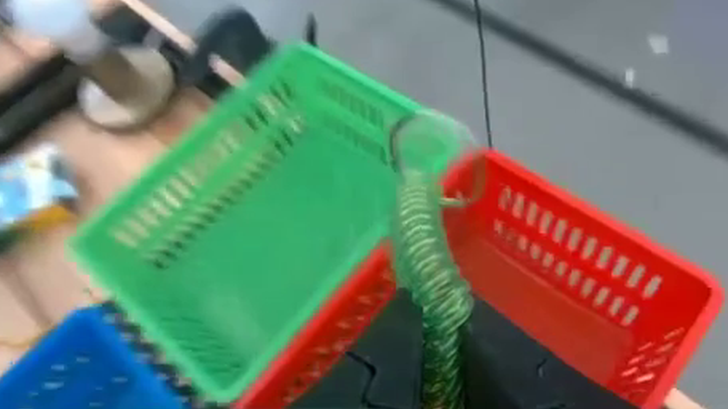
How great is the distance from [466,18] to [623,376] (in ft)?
5.675

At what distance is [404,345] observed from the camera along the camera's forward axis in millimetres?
76

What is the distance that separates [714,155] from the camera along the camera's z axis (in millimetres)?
1322

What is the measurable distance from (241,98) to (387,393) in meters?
0.226

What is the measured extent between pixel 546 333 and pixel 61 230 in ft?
1.461

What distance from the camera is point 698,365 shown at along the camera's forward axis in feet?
3.499

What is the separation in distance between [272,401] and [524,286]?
12.7 centimetres

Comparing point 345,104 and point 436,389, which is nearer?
point 436,389

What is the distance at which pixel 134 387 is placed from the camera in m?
0.245

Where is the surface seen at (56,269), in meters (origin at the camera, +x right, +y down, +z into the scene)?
(-0.271, 0.058, 0.468)

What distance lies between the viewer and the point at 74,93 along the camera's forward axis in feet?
1.870

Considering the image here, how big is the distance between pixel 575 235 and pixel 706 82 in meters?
1.572

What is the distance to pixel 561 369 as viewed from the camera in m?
0.067

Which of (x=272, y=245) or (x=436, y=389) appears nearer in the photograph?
(x=436, y=389)

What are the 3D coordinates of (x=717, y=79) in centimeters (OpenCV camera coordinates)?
(102.7, -36.4, 144.7)

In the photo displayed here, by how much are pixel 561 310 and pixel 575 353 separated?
0.067 feet

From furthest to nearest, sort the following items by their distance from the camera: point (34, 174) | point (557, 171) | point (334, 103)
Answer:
point (557, 171), point (34, 174), point (334, 103)

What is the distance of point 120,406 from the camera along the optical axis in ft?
0.811

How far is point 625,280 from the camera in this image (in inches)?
8.08

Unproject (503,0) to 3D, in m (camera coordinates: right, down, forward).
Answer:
(0.479, -0.694, 1.760)

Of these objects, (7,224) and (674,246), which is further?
(674,246)

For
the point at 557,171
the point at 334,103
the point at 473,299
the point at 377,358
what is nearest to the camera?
the point at 377,358

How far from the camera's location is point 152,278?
26.7 centimetres
